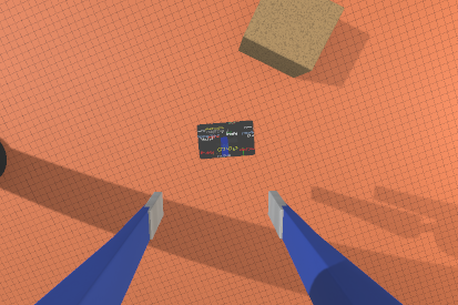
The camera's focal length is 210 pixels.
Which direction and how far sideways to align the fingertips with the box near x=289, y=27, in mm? Right by 86 mm
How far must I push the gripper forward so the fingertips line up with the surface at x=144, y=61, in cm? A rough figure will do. Approx. 17 cm
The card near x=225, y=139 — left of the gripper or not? Nope
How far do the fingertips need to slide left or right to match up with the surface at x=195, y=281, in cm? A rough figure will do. Left by 3 cm
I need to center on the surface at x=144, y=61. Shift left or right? Left
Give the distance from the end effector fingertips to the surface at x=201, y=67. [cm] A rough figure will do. Approx. 21 cm
